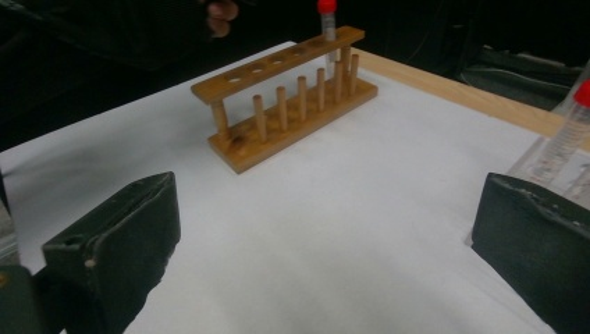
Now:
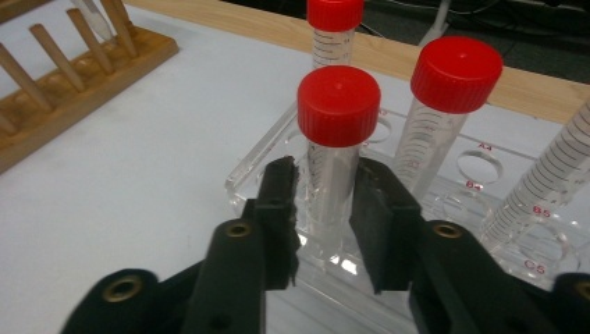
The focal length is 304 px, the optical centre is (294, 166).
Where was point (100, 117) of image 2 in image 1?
[329, 131]
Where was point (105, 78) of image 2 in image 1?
[334, 106]
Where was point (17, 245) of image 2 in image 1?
[294, 200]
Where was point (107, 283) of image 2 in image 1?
on the gripper
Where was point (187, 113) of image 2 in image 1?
[393, 140]
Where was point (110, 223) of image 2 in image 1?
[353, 200]
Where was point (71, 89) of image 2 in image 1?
[313, 109]
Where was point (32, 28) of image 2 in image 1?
[319, 70]
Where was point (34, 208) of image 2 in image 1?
[298, 180]
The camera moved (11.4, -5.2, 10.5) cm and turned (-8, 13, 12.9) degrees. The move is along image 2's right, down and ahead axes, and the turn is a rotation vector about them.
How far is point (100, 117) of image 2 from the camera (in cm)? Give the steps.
Match in image 1: (329, 131)
Lens distortion: small
With the camera's turn undone = (329, 131) rotated by (8, -13, -12.9) degrees = (246, 88)
Shift in x = 246 - 100 = 146 px
Pixels from centre = 246 - 294 = -48 px
Depth = (focal length * move right - pixels from centre * move ahead) / shift = (304 * 11.4 - (-48) * 10.5) / 146 = (3465.6 - (-504)) / 146 = 3969.6 / 146 = 27.2 cm
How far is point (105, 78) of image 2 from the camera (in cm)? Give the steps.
Match in image 1: (334, 106)
Lens distortion: small
With the camera's turn undone = (334, 106) rotated by (8, -13, -12.9) degrees = (245, 61)
Shift in x = 245 - 105 = 140 px
Pixels from centre = 245 - 294 = -49 px
Depth = (focal length * move right - pixels from centre * move ahead) / shift = (304 * 11.4 - (-49) * 10.5) / 140 = (3465.6 - (-514.5)) / 140 = 3980.1 / 140 = 28.4 cm
